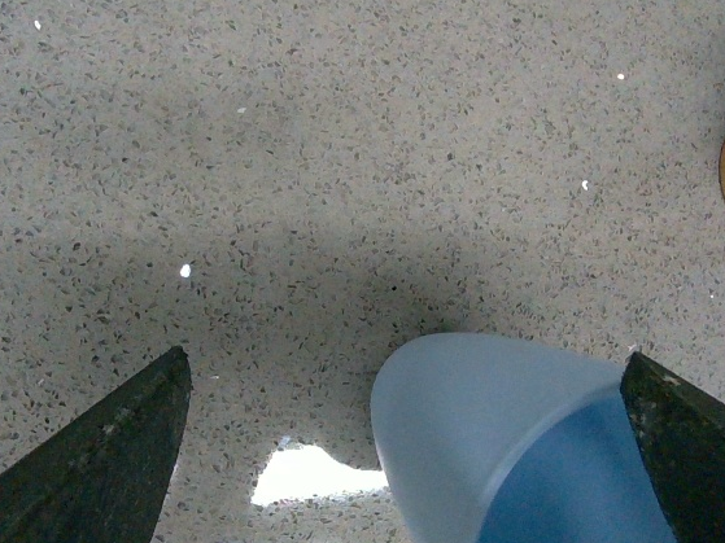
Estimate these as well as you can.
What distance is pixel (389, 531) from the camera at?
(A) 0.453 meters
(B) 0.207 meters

(B) 0.207 meters

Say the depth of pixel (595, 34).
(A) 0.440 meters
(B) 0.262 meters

(B) 0.262 meters

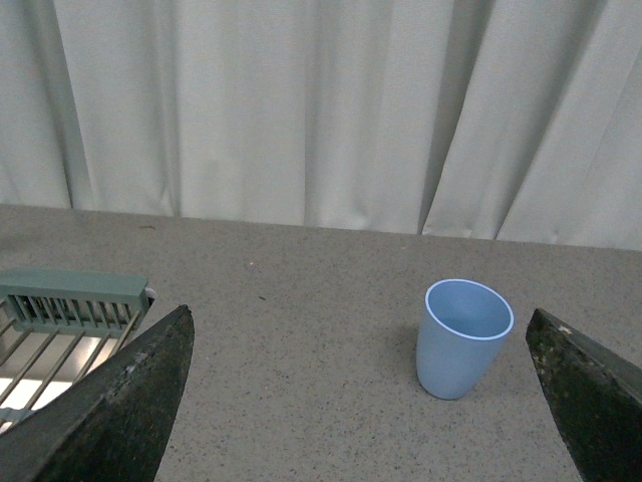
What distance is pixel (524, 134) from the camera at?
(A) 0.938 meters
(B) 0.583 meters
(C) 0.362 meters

(B) 0.583 meters

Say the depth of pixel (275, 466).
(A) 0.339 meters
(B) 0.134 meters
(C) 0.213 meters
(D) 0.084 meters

(A) 0.339 meters

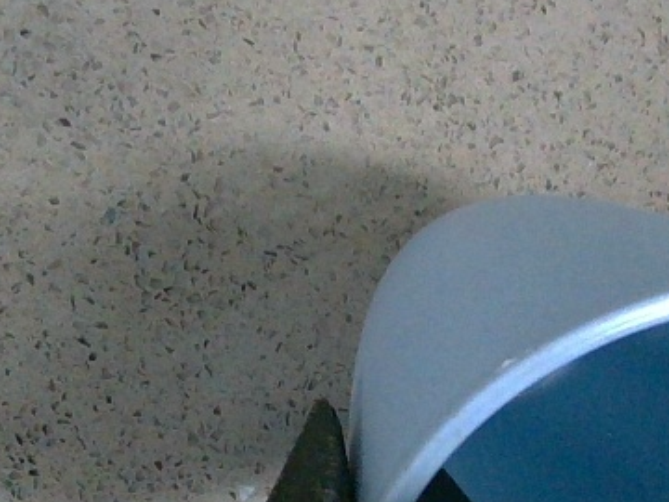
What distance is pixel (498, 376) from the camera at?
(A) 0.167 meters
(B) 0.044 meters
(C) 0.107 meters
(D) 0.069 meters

(D) 0.069 meters

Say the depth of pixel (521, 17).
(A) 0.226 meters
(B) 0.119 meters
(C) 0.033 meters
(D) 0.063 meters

(A) 0.226 meters

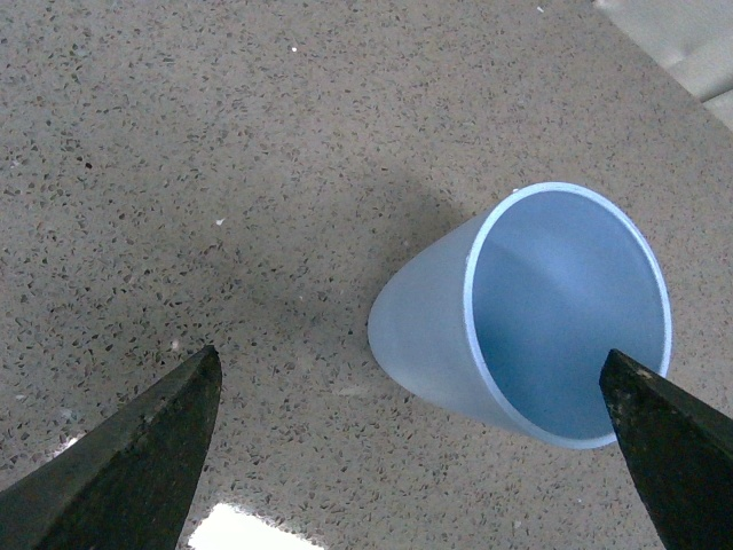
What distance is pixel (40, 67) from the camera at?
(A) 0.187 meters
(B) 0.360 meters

(A) 0.187 meters

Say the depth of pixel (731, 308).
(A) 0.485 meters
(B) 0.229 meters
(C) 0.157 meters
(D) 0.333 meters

(D) 0.333 meters

